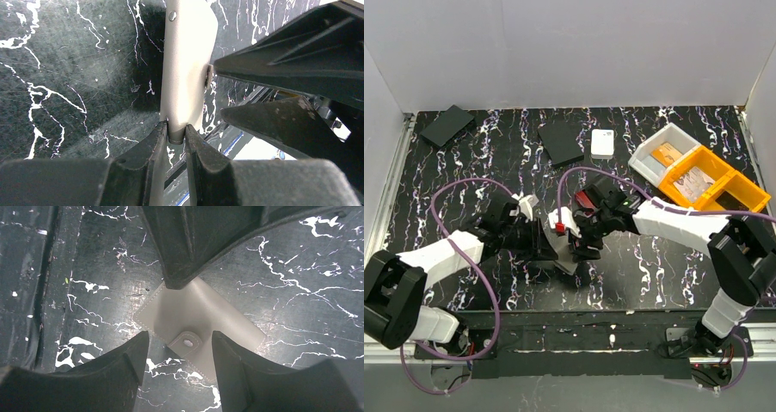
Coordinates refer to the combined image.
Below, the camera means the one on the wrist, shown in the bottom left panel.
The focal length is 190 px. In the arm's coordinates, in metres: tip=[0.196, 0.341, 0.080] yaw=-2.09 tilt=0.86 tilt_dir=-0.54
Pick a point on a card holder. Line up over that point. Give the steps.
Card holder: pixel (202, 309)
Going straight down, the gripper lands at: (172, 330)
Error right in the image ≈ 0.025 m
Error up in the image ≈ 0.019 m
Image right, in the arm's axes = (cos(yaw), sin(yaw)) = (cos(-2.09), sin(-2.09)) = (-0.496, -0.868)
Image up, in the arm's axes = (-sin(yaw), cos(yaw)) = (0.868, -0.496)
Move = error right * image right + error up * image up = 0.025 * (-0.496, -0.868) + 0.019 * (0.868, -0.496) = (0.004, -0.031) m
Goal = tip + move = (0.196, 0.341) + (0.004, -0.031) = (0.200, 0.310) m
Length of the move = sqrt(0.004^2 + (-0.031)^2) = 0.031 m
Already lined up (within 0.02 m)? 0.031 >= 0.02, so no
